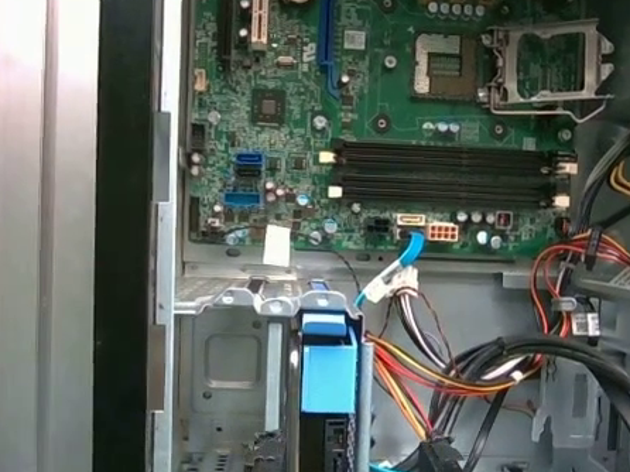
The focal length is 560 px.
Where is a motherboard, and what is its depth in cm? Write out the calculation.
Pixel: (400, 67)
Opposite edges: (192, 85), (601, 85)
Span in pixels = 601 - 192 = 409 px
Physical span: about 24.7 cm
Depth = focal length * physical span / span in pixels = 560 * 24.7 / 409 = 33.8 cm
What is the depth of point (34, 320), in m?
0.37
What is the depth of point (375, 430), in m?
0.37
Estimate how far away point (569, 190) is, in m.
0.34
